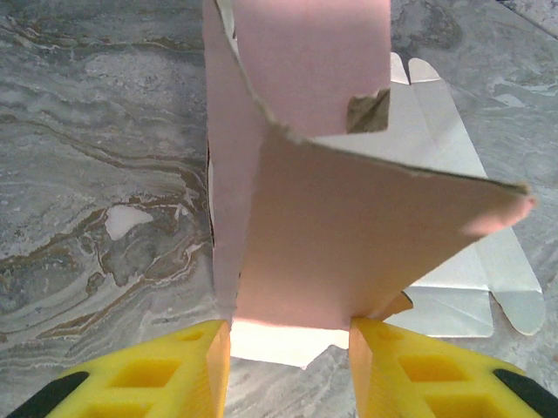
how to center the jaws on the paper box near (326,226)? left or right, up or down, how much
In centimeters, please. No need to be exact.
right: 1 centimetre / up: 4 centimetres
